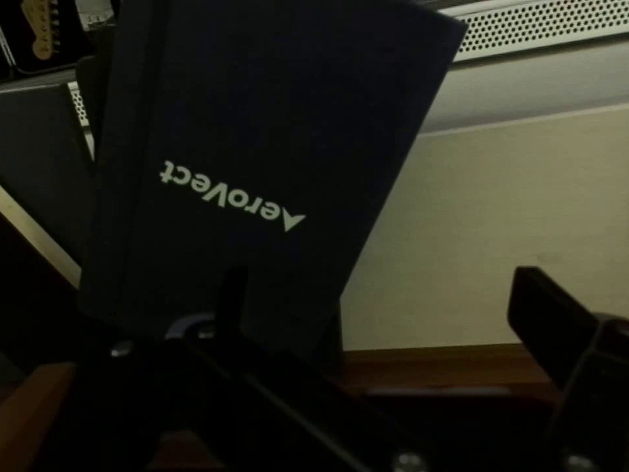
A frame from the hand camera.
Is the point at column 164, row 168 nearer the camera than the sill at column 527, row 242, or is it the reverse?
point at column 164, row 168
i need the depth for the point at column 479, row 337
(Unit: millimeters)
308
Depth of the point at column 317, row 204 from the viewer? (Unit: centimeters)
23
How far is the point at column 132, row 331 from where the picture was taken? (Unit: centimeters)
28
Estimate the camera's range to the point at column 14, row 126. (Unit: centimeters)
27
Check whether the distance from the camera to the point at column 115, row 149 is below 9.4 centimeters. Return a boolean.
false
